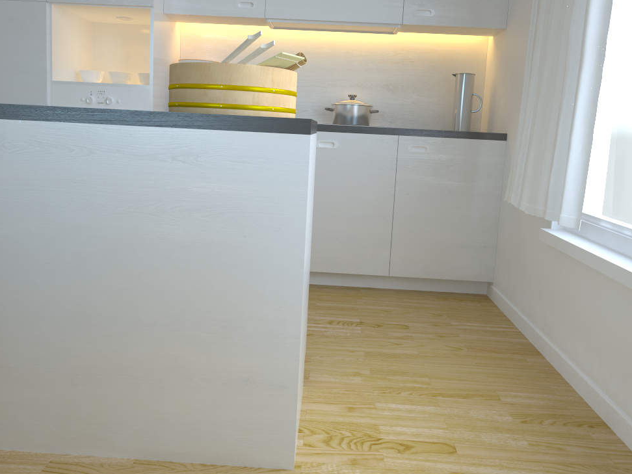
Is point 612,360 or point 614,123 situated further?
point 614,123

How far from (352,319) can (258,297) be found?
4.63 feet

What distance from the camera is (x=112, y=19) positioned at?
353 cm

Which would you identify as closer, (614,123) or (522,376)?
(614,123)

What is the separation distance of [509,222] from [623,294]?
1224 millimetres

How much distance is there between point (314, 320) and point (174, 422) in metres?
1.29

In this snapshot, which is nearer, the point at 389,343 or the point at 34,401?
the point at 34,401

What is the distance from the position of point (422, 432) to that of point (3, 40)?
3010 mm

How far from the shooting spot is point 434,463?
168 cm

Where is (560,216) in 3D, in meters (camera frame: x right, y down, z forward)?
(0.91, -0.08, 2.14)

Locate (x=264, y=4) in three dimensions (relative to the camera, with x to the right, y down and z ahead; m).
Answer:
(-0.30, -1.35, 3.28)

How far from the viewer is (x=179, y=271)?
4.98ft

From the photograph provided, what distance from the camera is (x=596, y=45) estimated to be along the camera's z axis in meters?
2.03

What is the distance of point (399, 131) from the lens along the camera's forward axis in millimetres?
3197

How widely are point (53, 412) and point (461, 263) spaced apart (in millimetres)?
2348

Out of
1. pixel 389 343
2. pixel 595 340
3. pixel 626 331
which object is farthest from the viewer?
pixel 389 343

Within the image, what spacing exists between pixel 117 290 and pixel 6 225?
0.33 meters

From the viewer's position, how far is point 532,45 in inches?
104

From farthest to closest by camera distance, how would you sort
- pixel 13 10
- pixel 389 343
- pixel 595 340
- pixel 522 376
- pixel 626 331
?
pixel 13 10, pixel 389 343, pixel 522 376, pixel 595 340, pixel 626 331

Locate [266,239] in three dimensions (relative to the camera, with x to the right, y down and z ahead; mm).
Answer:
(-129, 6, 1494)

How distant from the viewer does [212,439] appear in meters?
1.60

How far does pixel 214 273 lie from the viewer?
4.97ft

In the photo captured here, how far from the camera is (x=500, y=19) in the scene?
3.26 meters
